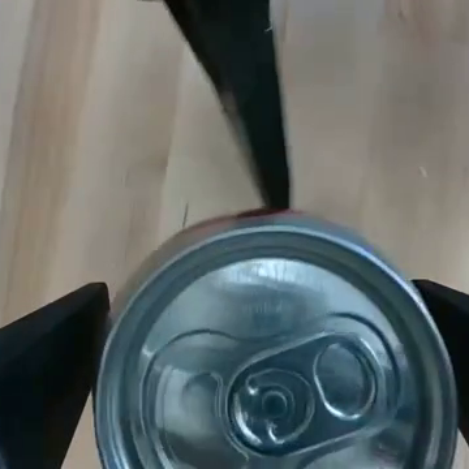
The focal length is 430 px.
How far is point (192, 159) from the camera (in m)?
0.194
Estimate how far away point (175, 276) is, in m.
0.088
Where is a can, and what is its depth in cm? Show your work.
Position in the image: (275, 365)
Endpoints: (106, 341), (440, 339)
Size in the image = sqrt((440 - 106)^2 + (341 - 339)^2) = 334 px
Real size ≈ 6.9 cm
Depth = focal length * real size / size in the image = 430 * 6.9 / 334 = 8.9 cm
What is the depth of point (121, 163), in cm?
19.5
